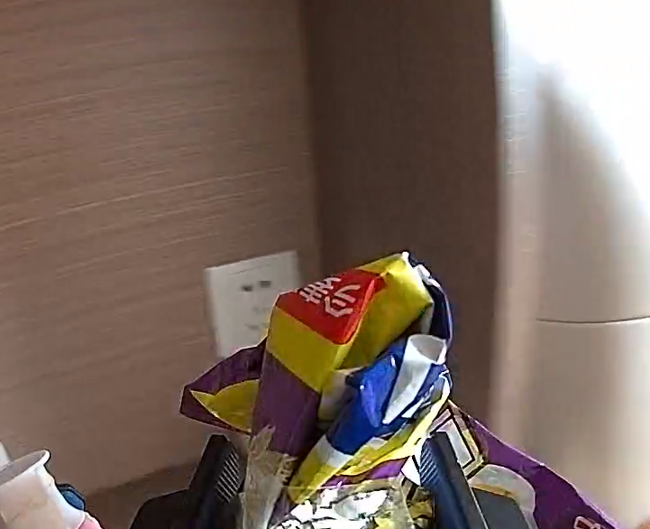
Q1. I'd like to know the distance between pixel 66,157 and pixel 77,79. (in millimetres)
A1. 61 mm

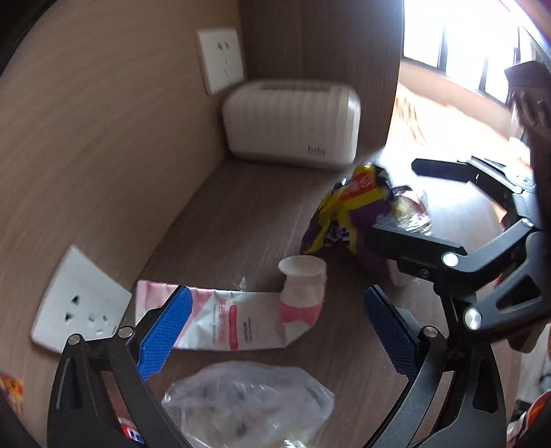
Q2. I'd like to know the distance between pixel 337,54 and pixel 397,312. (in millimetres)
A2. 307 mm

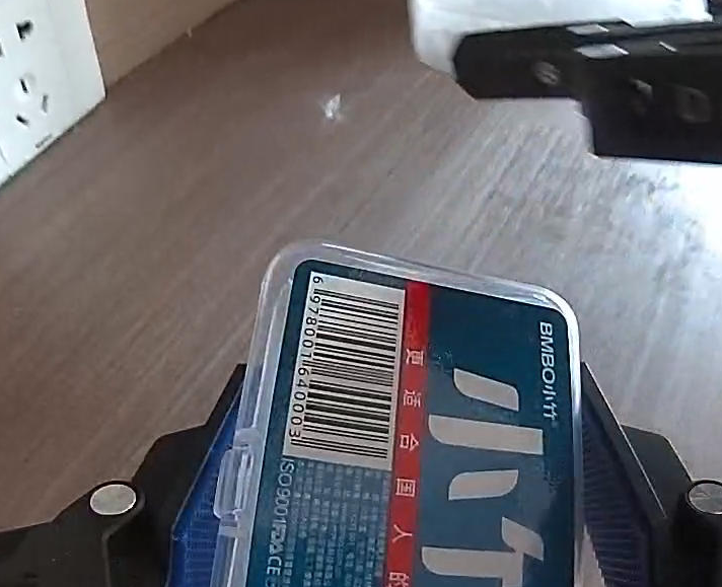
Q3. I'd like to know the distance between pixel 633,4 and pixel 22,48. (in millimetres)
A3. 227 mm

